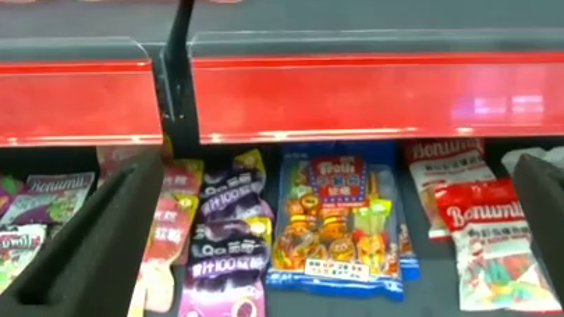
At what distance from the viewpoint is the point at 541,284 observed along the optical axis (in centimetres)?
48.9

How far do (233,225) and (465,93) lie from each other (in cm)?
39.9

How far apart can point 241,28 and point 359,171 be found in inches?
15.54

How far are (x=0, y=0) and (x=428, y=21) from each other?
193 millimetres

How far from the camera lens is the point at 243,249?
538mm

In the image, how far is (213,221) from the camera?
0.568m

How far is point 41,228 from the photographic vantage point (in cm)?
54.4

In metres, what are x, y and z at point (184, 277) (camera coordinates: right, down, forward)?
(-0.111, 0.137, 0.527)

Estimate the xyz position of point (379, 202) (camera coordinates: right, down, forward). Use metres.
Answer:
(0.117, 0.053, 0.544)

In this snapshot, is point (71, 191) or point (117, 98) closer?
point (117, 98)

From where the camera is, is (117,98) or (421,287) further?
(421,287)

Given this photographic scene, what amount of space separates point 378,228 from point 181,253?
0.767 ft

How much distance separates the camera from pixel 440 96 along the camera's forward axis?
20.3cm

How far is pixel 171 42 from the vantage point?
7.86 inches

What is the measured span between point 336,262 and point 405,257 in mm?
88

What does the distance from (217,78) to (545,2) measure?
15.8 cm

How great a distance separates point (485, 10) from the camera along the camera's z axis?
0.211 meters

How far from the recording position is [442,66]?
0.197 meters

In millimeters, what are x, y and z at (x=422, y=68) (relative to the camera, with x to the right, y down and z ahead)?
(61, -39, 197)

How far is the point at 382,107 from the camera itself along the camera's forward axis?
20.5cm

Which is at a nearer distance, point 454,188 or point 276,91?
point 276,91
